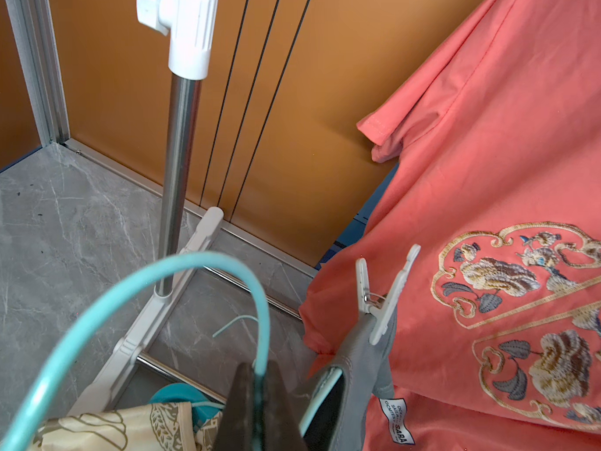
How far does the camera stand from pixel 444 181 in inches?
11.89

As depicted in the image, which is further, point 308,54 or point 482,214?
point 308,54

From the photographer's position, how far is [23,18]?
391 mm

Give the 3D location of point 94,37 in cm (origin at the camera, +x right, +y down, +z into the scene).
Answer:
(-33.4, -28.5, 42.2)

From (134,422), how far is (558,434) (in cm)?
33.9

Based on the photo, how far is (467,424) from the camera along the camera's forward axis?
304 mm

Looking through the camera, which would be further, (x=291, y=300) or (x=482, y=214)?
(x=291, y=300)

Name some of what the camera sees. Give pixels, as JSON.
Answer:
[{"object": "teal hanger", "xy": [166, 267]}]

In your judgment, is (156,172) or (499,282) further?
(156,172)

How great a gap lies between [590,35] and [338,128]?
0.843 ft

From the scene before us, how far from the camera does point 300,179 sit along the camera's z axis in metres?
0.507

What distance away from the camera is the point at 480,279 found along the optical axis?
283 millimetres

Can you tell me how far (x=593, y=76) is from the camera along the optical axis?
8.64 inches

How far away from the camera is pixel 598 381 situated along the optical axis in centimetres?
22.7

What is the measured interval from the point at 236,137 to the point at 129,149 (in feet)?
0.826

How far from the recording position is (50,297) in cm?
37.8

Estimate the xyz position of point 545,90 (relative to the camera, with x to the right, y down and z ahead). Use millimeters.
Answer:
(177, -94, 239)

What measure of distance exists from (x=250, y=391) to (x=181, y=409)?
25.9 cm
